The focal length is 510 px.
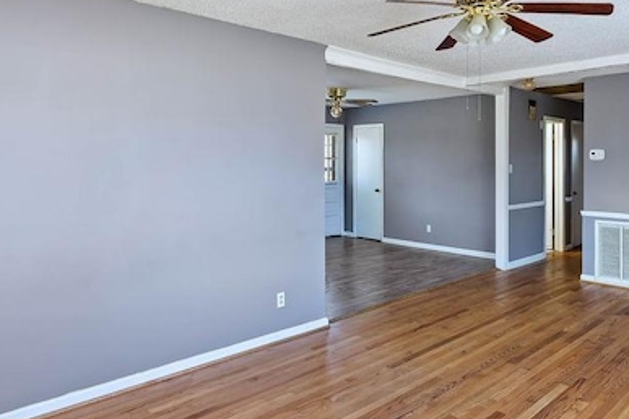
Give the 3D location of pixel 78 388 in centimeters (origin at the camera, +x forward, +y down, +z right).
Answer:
(317, 101, -133)

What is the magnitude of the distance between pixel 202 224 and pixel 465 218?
4.64 metres

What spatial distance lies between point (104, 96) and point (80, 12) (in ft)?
1.63

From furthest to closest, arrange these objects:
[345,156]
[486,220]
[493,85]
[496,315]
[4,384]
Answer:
[345,156] → [486,220] → [493,85] → [496,315] → [4,384]

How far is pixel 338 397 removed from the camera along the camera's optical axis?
3112mm

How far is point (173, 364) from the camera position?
3535mm

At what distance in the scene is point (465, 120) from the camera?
7.10 metres

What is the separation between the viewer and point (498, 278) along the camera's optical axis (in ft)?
19.3

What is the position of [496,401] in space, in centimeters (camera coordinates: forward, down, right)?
(297, 110, 105)

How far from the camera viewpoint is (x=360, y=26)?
11.8 ft

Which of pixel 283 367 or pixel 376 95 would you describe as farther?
pixel 376 95

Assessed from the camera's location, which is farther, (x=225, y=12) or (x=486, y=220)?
(x=486, y=220)

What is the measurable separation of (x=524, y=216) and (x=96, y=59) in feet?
17.7

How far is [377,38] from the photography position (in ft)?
12.8

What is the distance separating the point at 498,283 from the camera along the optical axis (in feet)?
18.5

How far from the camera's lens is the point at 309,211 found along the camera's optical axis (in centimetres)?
422

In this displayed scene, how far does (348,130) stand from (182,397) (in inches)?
253

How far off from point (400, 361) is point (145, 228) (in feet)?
6.28

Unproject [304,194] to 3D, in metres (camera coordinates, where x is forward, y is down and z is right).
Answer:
(4.18, -0.14, -0.07)

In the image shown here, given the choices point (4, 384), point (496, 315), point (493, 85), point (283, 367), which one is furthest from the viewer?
point (493, 85)

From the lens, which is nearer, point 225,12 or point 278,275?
point 225,12

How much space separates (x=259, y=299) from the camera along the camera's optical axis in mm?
3937

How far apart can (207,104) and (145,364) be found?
172cm
